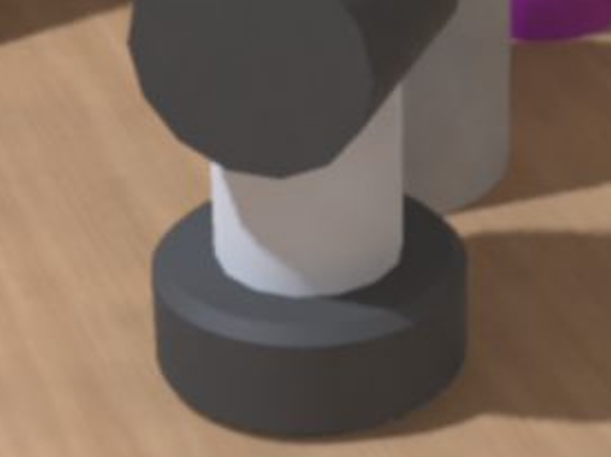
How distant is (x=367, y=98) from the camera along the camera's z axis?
26.09 inches

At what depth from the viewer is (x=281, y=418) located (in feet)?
2.340

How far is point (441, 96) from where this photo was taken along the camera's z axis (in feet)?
2.618

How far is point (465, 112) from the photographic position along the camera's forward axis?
80.7cm

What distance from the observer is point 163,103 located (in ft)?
2.252

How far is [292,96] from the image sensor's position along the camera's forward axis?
671 millimetres

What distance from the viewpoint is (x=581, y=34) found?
917mm

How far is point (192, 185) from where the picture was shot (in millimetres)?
838
